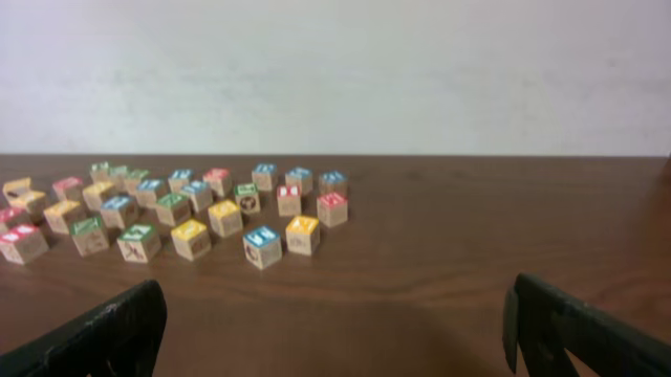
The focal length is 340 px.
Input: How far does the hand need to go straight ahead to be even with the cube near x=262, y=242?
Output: The cube near x=262, y=242 is 230 mm ahead.
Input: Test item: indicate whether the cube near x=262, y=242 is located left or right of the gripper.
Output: Left, that's it.
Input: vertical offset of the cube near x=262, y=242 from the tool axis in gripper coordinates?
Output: Shift 131 mm down.
